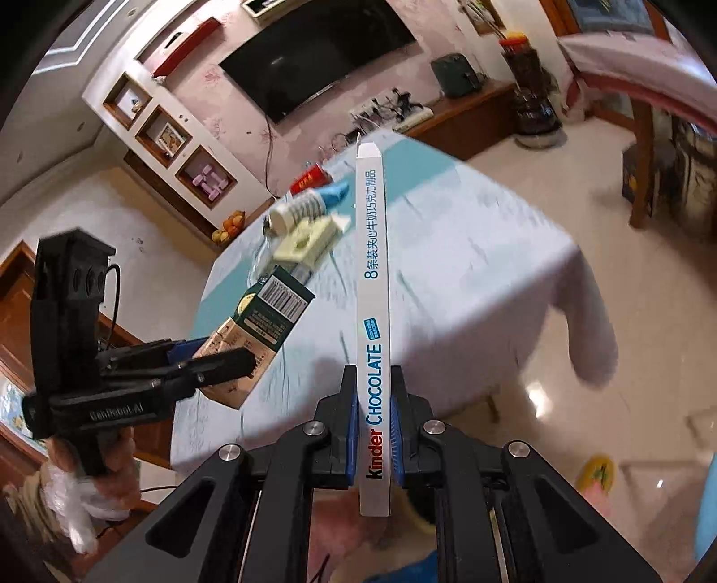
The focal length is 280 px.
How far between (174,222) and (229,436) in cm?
316.9

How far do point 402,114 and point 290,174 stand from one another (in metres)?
0.827

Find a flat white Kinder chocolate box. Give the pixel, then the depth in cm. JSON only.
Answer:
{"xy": [373, 314], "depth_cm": 9.8}

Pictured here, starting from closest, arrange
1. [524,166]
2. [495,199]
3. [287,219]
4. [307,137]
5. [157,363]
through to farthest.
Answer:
[157,363] → [495,199] → [287,219] → [524,166] → [307,137]

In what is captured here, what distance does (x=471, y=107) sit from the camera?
1.220 m

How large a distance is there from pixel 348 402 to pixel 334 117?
1.870m

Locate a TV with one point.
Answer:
(314, 49)

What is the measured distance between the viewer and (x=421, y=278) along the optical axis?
0.782ft

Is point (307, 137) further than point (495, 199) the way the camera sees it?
Yes

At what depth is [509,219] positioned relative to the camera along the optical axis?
0.723 feet

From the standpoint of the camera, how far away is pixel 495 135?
53.55 inches

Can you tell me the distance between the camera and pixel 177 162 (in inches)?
50.47

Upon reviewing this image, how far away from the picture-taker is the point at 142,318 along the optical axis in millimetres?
1766

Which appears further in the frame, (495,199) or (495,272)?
(495,199)

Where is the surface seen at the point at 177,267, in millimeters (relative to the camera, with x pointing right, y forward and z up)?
(-2008, 2341, 403)

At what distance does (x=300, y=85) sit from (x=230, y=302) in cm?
156.4

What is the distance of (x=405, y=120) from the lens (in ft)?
4.431

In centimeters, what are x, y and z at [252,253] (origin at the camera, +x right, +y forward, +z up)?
(-25.0, 54.2, 11.3)

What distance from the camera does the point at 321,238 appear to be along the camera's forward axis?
0.363 m
